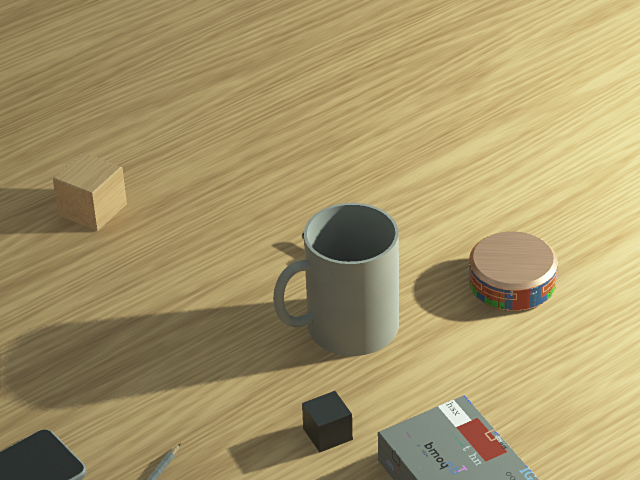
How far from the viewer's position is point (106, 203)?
191.1 cm

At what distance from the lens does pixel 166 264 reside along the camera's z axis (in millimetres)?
1873

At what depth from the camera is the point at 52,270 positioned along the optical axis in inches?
73.67

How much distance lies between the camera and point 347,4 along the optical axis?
2.22 m

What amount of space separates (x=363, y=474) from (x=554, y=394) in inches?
7.84

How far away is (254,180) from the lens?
1.97 m

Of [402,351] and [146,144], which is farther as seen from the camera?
[146,144]

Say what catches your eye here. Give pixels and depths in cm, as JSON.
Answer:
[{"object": "cube", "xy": [90, 191], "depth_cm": 188.4}, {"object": "can", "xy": [512, 271], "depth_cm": 179.7}]

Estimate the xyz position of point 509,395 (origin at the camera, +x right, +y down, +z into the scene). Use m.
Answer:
(0.173, 0.142, 1.720)

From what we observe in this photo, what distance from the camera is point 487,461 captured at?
1.61 meters

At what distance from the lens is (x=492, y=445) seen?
1.62 m

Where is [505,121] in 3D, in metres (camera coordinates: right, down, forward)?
(0.200, -0.128, 2.036)

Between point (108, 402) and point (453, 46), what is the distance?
0.66 meters

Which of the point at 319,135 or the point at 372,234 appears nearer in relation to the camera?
the point at 372,234

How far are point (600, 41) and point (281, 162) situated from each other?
16.40 inches

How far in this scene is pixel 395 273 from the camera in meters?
1.73

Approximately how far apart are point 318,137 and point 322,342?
0.33 meters

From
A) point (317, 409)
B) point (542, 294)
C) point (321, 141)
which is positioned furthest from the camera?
point (321, 141)
